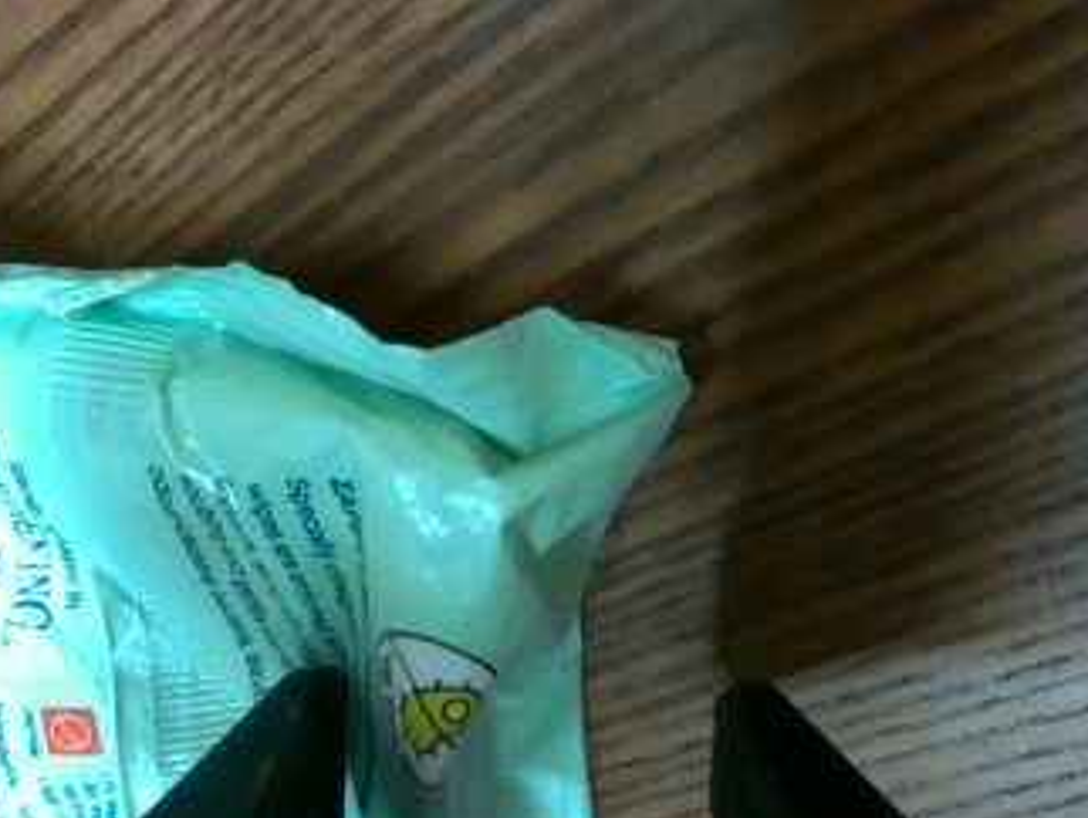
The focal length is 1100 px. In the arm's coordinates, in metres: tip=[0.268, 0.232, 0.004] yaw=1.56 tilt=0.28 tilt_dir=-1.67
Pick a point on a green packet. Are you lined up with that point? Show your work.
Green packet: pixel (194, 491)
Spot straight below the gripper: (553, 696)
Gap right in the picture ≈ -0.030 m
Gap up in the picture ≈ 0.020 m
Picture right, in the arm's axes = (cos(yaw), sin(yaw)) = (cos(1.56), sin(1.56)) = (0.011, 1.000)
Picture up, in the arm's axes = (-sin(yaw), cos(yaw)) = (-1.000, 0.011)
Move = gap right · picture right + gap up · picture up = -0.030 · (0.011, 1.000) + 0.020 · (-1.000, 0.011) = (-0.020, -0.030) m
Goal = tip + move = (0.268, 0.232) + (-0.020, -0.030) = (0.248, 0.202) m
Length of the move = √((-0.020)² + (-0.030)²) = 0.036 m
Lined up (within 0.02 m)? 0.036 ≥ 0.02, so no
